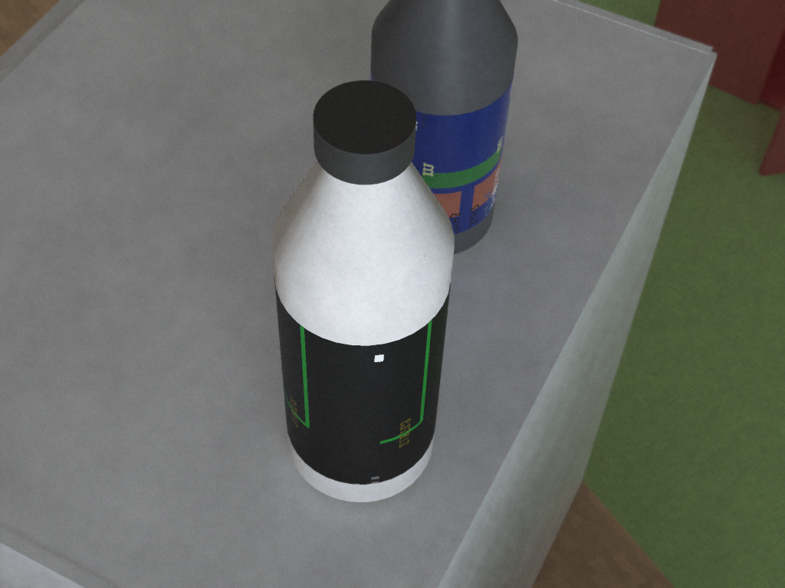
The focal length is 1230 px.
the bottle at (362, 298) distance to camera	0.381 m
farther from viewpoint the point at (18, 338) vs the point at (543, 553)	the point at (543, 553)
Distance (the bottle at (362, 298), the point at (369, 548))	0.135 m
